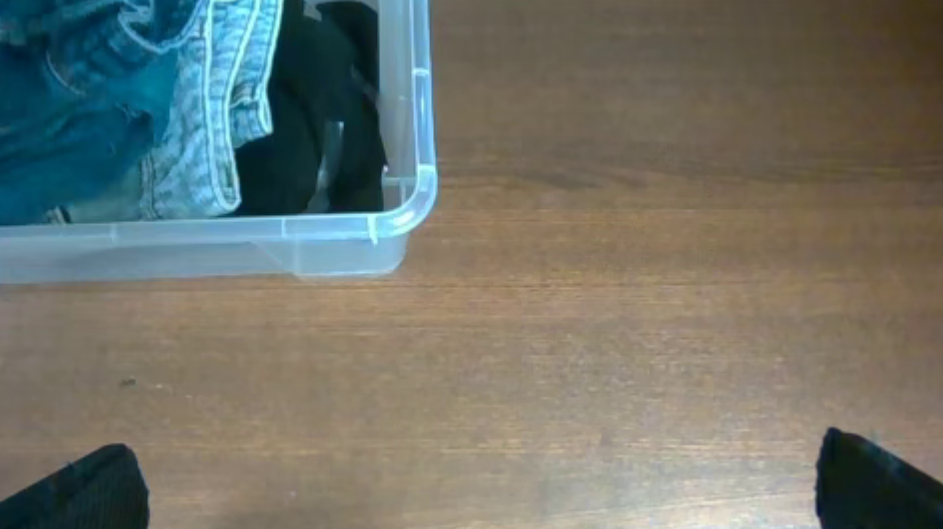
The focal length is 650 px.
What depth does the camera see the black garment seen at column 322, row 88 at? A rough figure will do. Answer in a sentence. The depth is 391 mm.
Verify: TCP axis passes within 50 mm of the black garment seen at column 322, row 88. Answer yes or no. no
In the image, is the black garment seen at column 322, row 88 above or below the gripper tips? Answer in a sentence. The black garment seen at column 322, row 88 appears above the gripper tips in the image.
